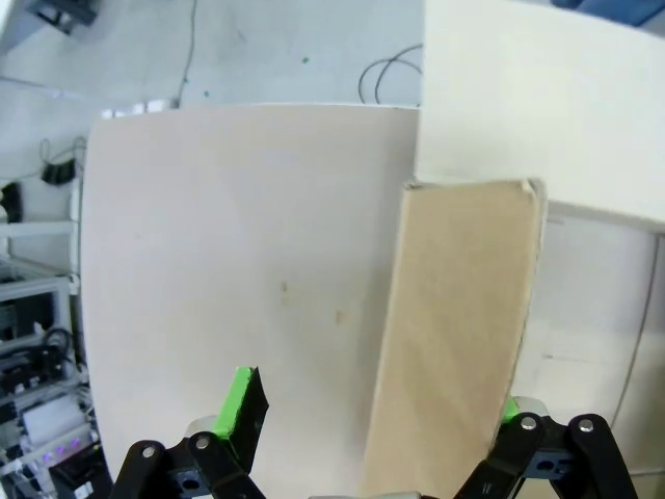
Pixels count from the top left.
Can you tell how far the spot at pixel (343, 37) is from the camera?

Around 1189 mm

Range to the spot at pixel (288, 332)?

Around 355 mm

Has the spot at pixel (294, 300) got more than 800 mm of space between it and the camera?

No

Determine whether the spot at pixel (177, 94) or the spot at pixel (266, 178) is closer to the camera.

The spot at pixel (266, 178)

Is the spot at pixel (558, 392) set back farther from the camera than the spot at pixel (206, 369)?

No

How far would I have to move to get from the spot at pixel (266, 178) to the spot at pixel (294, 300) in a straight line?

Around 118 mm

